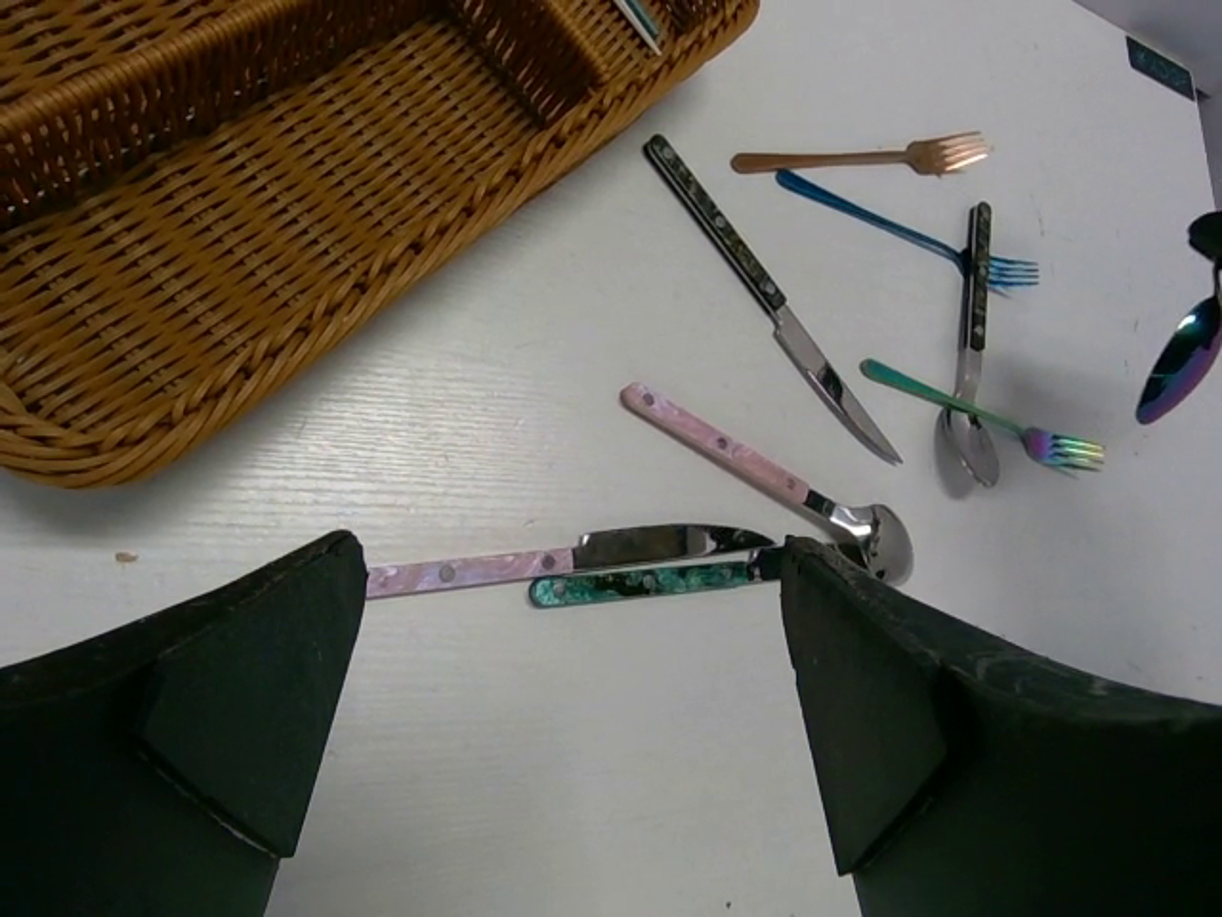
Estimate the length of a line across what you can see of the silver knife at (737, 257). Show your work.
Real size ≈ 22.4 cm
Edges: (652, 137), (880, 457)
Size in pixels = sqrt((880 - 652)^2 + (457 - 137)^2) = 393 px
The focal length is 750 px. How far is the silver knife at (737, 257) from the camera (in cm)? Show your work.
Depth = focal length * real size / size in pixels = 750 * 22.4 / 393 = 42.7 cm
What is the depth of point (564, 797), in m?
0.325
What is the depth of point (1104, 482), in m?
0.544
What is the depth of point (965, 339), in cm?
49.4
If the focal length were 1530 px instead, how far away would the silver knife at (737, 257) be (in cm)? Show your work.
Depth = focal length * real size / size in pixels = 1530 * 22.4 / 393 = 87.2 cm
